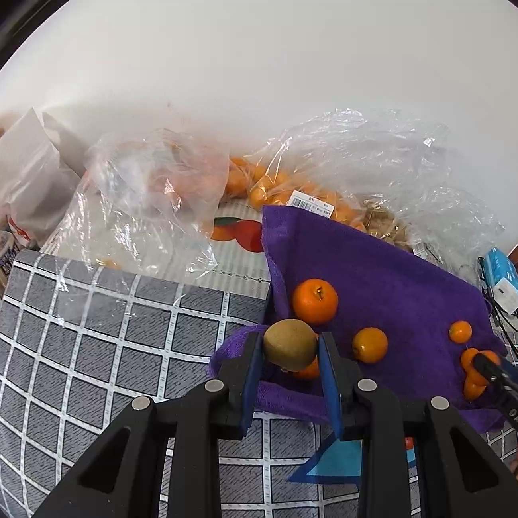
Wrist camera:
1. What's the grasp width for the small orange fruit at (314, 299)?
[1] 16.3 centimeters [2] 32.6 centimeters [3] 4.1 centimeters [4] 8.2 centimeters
3
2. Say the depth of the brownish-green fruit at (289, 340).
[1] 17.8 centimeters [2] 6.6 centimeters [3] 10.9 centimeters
3
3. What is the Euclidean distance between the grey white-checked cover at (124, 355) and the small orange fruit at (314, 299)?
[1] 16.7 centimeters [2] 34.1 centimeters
1
